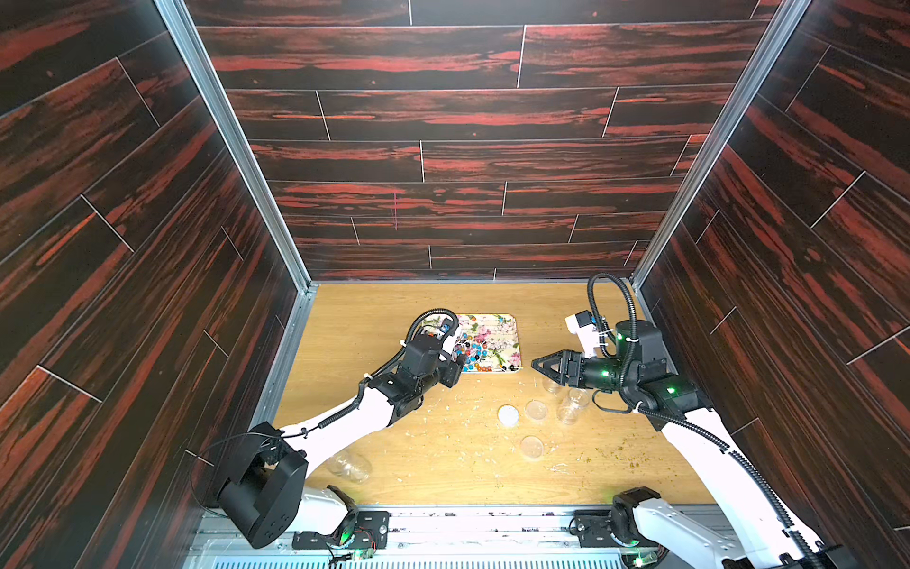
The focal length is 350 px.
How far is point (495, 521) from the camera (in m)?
0.783
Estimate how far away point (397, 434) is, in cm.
89.0
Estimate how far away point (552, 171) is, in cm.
92.0
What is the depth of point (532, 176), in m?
0.929
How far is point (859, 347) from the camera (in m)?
0.570
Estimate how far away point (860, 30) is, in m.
0.569
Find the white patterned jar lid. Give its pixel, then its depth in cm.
(508, 416), 90.7 cm
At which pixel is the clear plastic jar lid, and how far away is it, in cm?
(536, 410), 92.6 cm
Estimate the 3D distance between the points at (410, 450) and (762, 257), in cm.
90.9
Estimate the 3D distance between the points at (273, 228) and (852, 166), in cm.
129.3
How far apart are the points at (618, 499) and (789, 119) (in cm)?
82.2
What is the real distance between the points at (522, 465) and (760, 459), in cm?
51.8
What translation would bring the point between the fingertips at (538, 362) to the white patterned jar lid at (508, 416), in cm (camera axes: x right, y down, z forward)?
-3.1, 16.5, 18.7
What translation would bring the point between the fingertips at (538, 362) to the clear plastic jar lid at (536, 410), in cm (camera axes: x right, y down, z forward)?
4.5, 15.6, 20.6
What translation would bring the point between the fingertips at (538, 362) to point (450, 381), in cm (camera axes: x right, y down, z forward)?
-18.3, 4.7, 4.0
